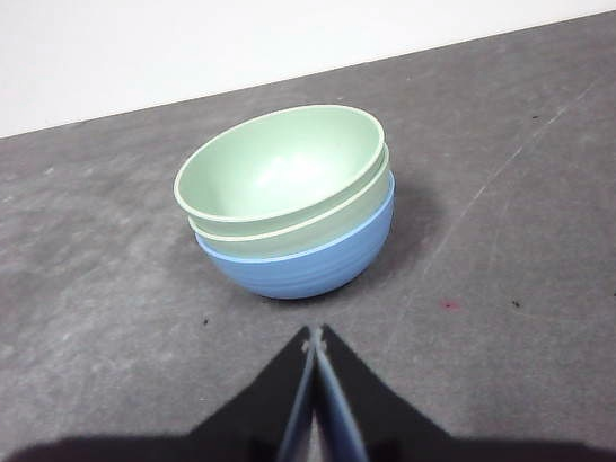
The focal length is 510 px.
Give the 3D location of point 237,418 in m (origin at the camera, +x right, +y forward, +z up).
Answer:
(-0.012, 0.084, -0.031)

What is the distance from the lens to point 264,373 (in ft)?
0.331

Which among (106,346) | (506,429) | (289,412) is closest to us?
(289,412)

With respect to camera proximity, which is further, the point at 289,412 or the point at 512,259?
the point at 512,259

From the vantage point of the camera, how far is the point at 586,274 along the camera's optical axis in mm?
292

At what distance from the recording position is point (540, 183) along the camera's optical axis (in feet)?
1.241

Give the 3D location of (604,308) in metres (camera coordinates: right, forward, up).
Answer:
(0.158, 0.269, -0.041)

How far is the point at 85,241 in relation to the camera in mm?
488

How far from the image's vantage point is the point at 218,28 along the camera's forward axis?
740 millimetres

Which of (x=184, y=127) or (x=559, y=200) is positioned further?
(x=184, y=127)

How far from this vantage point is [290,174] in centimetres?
38.0

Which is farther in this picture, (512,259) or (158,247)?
(158,247)

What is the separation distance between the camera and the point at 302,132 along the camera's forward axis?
0.371 m

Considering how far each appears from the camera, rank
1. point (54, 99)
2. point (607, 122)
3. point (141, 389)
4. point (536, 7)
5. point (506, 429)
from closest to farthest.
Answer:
point (506, 429)
point (141, 389)
point (607, 122)
point (536, 7)
point (54, 99)

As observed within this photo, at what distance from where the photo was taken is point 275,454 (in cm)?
7.5

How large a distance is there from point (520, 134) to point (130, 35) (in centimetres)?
58.7

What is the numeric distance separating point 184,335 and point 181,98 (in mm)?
563

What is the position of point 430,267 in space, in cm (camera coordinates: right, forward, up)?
(8.0, 33.2, -2.4)

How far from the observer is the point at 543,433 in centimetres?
22.2

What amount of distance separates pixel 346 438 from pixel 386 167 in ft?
0.770

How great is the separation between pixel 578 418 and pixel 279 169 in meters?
0.248

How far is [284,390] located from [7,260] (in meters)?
0.490

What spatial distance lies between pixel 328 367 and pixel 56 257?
0.440m
